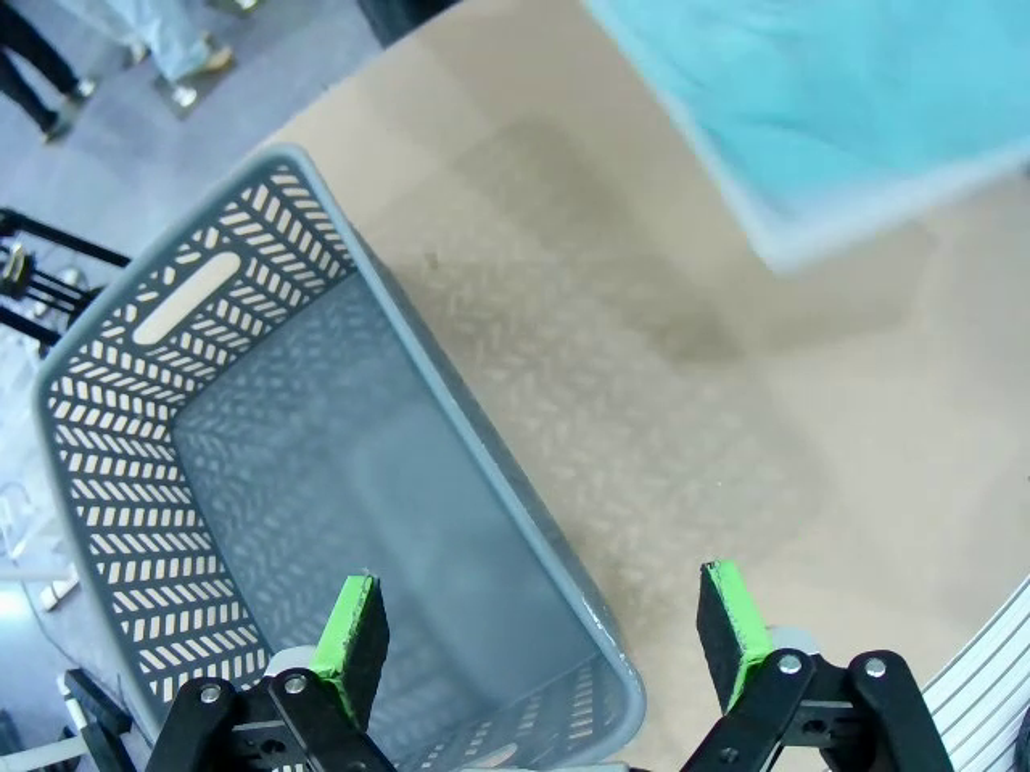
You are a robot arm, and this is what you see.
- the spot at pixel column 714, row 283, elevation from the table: 0 inches.
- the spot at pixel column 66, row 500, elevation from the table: 5 inches.
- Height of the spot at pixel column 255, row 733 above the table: 10 inches.
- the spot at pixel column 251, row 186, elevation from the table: 5 inches.
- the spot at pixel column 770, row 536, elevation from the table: 0 inches.
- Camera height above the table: 13 inches.
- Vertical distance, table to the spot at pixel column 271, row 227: 3 inches.
